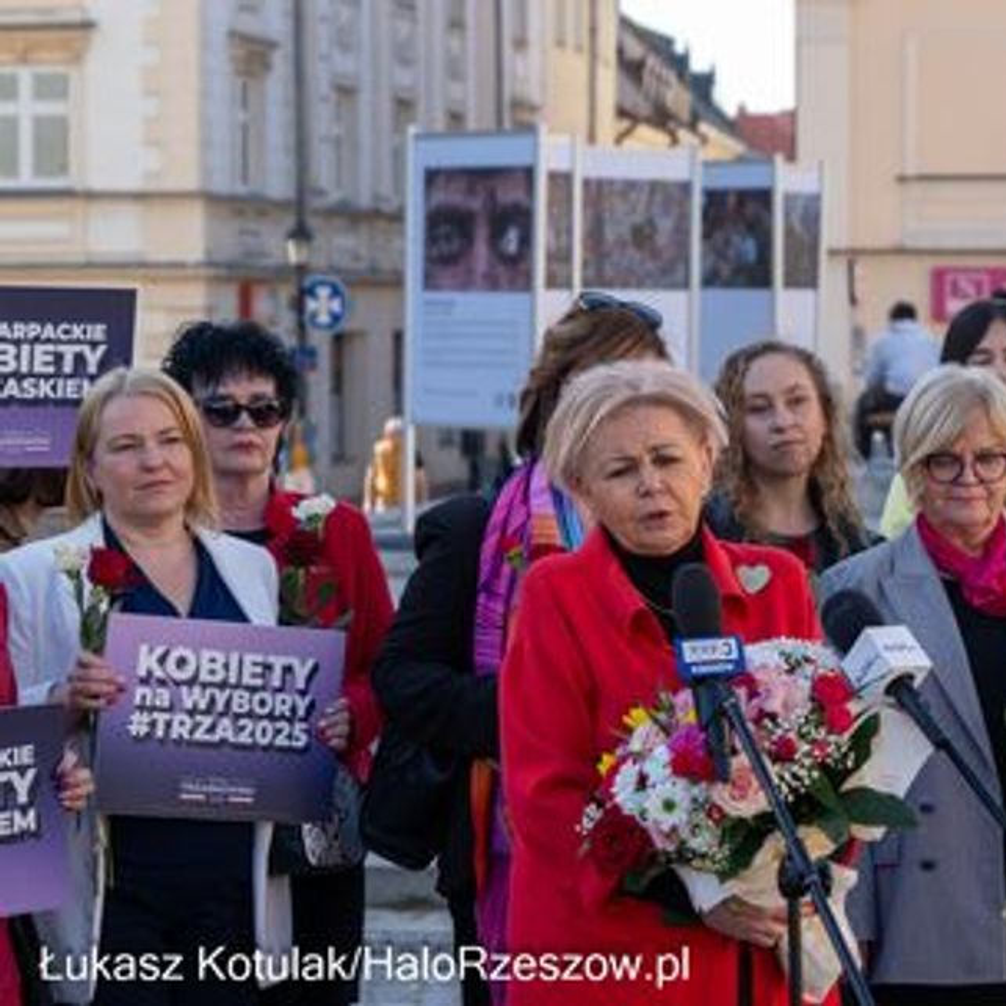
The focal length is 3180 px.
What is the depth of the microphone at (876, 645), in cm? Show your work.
Edge pixels: (835, 593), (890, 696)
Real size parallel to the image plane ≈ 19.0 cm
Size in pixels = sqrt((890 - 835)^2 + (696 - 593)^2) = 117 px
Distance = focal length * real size / size in pixels = 3180 * 19.0 / 117 = 516.4 cm
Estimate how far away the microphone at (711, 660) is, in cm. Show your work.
Edge pixels: (695, 562), (727, 774)
Real size parallel to the image plane ≈ 32.3 cm
Size in pixels = sqrt((727 - 695)^2 + (774 - 562)^2) = 214 px
Distance = focal length * real size / size in pixels = 3180 * 32.3 / 214 = 480.0 cm
